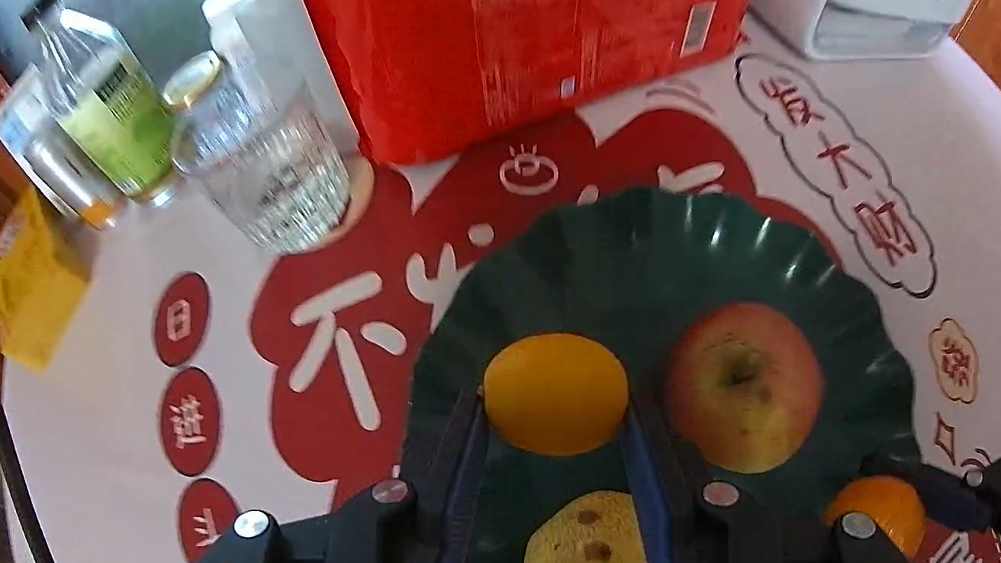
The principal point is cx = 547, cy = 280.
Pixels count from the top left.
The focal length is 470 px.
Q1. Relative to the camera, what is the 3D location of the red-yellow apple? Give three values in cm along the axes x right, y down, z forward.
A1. (6.8, 3.1, 15.1)

